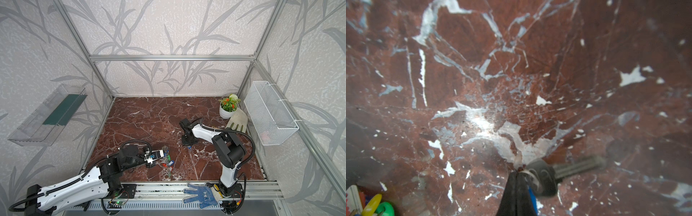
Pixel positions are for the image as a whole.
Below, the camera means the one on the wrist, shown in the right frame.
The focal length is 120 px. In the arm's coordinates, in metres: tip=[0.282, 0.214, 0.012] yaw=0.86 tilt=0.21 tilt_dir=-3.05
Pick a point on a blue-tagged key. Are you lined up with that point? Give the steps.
Blue-tagged key: at (570, 167)
Spot straight below the gripper: (514, 174)
Gap right in the picture ≈ 0.042 m
Gap up in the picture ≈ 0.012 m
Picture right, in the arm's axes = (cos(yaw), sin(yaw)) = (cos(0.86), sin(0.86)) = (0.652, 0.758)
Picture up, in the arm's axes = (-sin(yaw), cos(yaw)) = (-0.758, 0.652)
Move = gap right * picture right + gap up * picture up = 0.042 * (0.652, 0.758) + 0.012 * (-0.758, 0.652) = (0.018, 0.040) m
Target = tip + move = (0.282, 0.214) + (0.018, 0.040) = (0.300, 0.254) m
Length of the move = sqrt(0.018^2 + 0.040^2) = 0.044 m
Lined up (within 0.02 m)? 0.044 >= 0.02, so no
